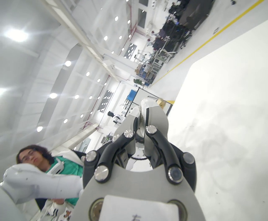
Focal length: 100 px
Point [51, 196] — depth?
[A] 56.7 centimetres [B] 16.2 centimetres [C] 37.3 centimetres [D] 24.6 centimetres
C
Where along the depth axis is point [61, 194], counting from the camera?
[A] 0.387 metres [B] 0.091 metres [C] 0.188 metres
A
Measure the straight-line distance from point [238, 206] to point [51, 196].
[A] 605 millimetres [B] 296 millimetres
A
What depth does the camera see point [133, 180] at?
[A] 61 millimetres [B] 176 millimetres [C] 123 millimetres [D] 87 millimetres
A
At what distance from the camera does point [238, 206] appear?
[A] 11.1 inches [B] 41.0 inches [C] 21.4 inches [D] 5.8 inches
D
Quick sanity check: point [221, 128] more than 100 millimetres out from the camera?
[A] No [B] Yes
B
